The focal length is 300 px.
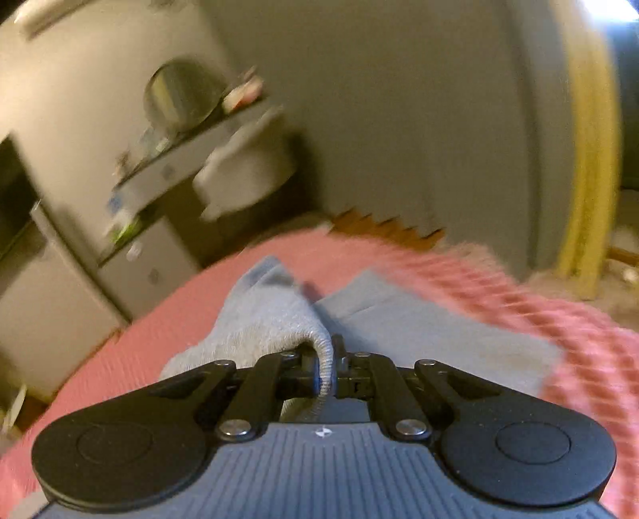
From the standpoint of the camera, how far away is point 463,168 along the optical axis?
77.8 centimetres

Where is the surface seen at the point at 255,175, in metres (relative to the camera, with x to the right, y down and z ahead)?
(-0.261, -0.369, 1.102)

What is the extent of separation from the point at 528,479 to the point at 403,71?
3.030 feet

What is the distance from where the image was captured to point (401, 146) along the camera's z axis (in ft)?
3.010

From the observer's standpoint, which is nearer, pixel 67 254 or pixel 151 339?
pixel 151 339

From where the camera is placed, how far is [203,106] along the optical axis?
1351 mm

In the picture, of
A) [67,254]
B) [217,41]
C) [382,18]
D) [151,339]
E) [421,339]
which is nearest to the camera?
[421,339]

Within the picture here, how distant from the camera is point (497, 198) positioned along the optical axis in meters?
0.745

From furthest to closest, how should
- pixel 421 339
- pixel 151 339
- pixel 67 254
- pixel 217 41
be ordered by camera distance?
pixel 217 41
pixel 67 254
pixel 151 339
pixel 421 339

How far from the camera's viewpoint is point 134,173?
1.026 m

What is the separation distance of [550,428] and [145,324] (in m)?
0.481

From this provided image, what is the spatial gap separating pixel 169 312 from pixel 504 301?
1.379ft

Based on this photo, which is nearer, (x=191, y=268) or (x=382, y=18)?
(x=382, y=18)

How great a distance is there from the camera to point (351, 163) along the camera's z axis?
1177 millimetres

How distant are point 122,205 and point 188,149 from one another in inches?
20.13

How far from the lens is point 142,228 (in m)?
1.137

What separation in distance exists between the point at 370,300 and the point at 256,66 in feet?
4.593

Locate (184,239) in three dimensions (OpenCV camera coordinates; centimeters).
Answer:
(-63.8, -13.9, 126.9)

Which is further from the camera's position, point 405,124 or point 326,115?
point 326,115

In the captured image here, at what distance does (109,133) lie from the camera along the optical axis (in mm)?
1138

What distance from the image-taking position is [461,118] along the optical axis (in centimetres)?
67.1

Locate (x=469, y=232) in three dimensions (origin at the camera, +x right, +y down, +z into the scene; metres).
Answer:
(0.502, -0.127, 0.920)
